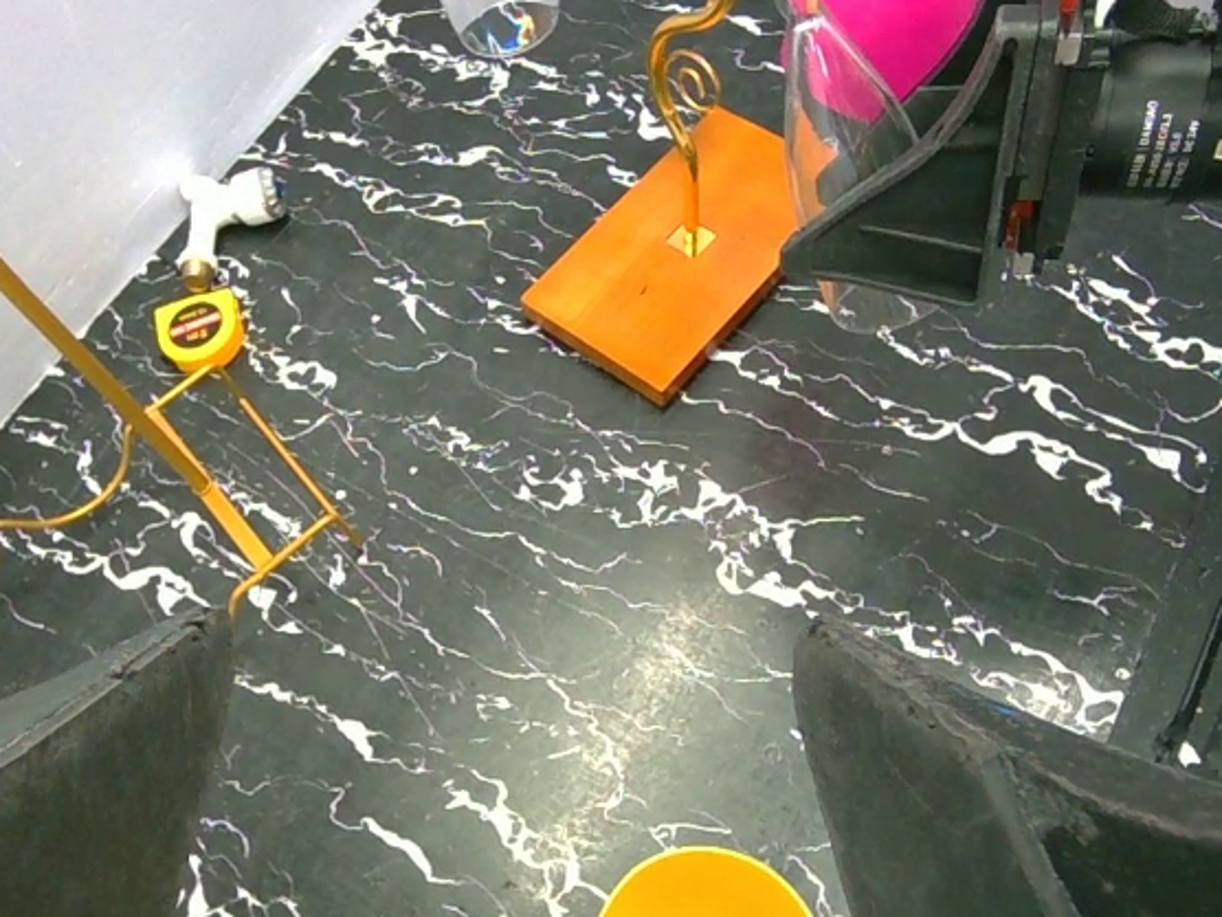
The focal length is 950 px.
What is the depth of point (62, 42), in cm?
60.1
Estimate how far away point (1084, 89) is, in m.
0.303
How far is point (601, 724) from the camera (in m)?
0.522
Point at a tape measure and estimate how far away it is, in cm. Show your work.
Pixel: (201, 322)
Endpoints: (159, 343), (244, 322)
Size in the image = sqrt((244 - 159)^2 + (343 - 322)^2) = 88 px
Real size ≈ 6.1 cm
Distance from the camera = focal length * real size / size in the image = 950 * 6.1 / 88 = 65.9 cm
